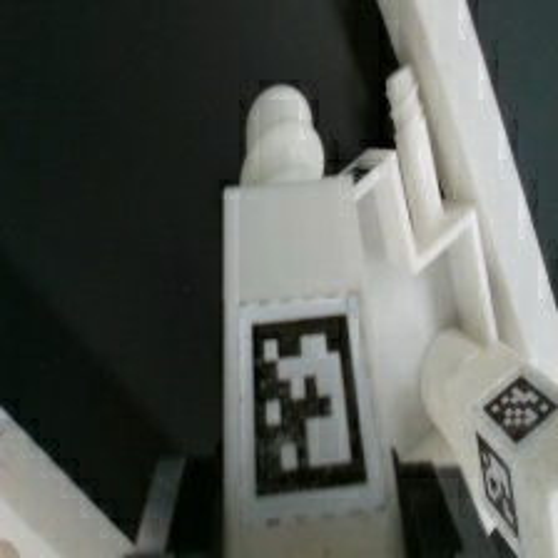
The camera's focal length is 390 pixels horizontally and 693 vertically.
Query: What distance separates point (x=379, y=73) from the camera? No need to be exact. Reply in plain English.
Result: Point (x=379, y=73) has a depth from the camera of 20 cm.
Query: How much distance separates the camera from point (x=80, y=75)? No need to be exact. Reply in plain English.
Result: Point (x=80, y=75) has a depth from the camera of 18 cm.
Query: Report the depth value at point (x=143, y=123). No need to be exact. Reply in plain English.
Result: Looking through the camera, point (x=143, y=123) is about 18 cm away.
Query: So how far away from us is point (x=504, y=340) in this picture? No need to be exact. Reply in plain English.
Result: The range from the camera to point (x=504, y=340) is 21 cm.
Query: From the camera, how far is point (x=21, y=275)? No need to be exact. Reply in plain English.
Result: Point (x=21, y=275) appears at a camera distance of 18 cm.
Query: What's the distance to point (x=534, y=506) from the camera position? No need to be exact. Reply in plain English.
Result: The distance from the camera to point (x=534, y=506) is 14 cm.
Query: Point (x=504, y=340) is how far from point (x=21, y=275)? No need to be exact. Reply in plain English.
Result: The distance from point (x=21, y=275) to point (x=504, y=340) is 24 cm.
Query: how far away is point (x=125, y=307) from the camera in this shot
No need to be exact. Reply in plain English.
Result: The range from the camera to point (x=125, y=307) is 19 cm.
